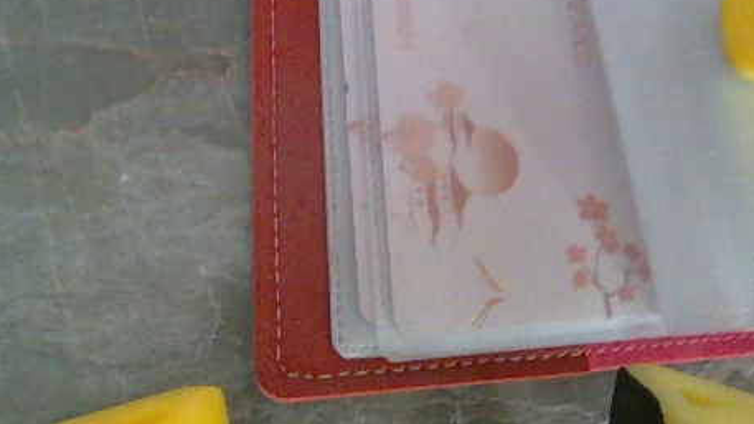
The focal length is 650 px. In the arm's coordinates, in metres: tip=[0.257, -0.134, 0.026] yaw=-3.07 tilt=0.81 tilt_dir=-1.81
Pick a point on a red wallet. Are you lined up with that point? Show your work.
Red wallet: at (299, 365)
Where the gripper would land if lowered vertically: (393, 397)
Offset right in the image ≈ -0.015 m
Offset up in the image ≈ 0.005 m
Image right, in the arm's axes = (cos(yaw), sin(yaw)) = (cos(-3.07), sin(-3.07)) = (-0.997, -0.072)
Image up, in the arm's axes = (-sin(yaw), cos(yaw)) = (0.072, -0.997)
Move = offset right × image right + offset up × image up = -0.015 × (-0.997, -0.072) + 0.005 × (0.072, -0.997) = (0.015, -0.004) m
Target = tip + move = (0.257, -0.134) + (0.015, -0.004) = (0.272, -0.138) m
Length of the move = √(0.015² + (-0.004)²) = 0.016 m
Lined up (within 0.02 m)? 0.016 < 0.02, so yes
